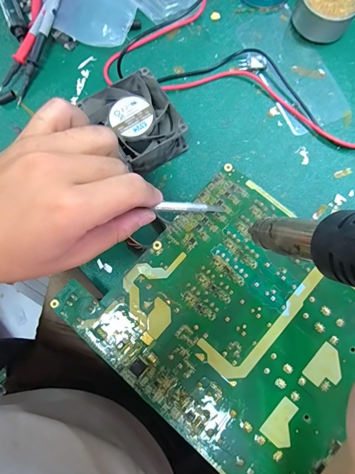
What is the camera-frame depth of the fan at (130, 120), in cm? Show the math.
Edges: (108, 85), (162, 165)
Actual span parallel to the image plane ≈ 9.6 cm
Span in pixels = √((162 - 108)² + (165 - 85)²) = 97 px
Focal length ≈ 310 px
Distance from the camera = focal length · actual span / span in pixels = 310 · 9.6 / 97 = 30.7 cm
